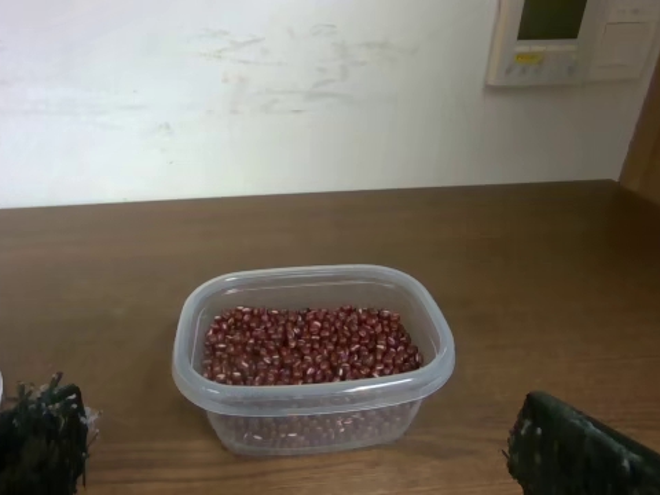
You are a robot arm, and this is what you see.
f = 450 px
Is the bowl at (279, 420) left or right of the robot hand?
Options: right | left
left
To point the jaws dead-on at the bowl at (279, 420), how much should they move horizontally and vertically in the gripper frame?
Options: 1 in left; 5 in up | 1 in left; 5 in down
1 in left; 5 in down
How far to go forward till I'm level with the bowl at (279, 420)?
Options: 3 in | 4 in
4 in
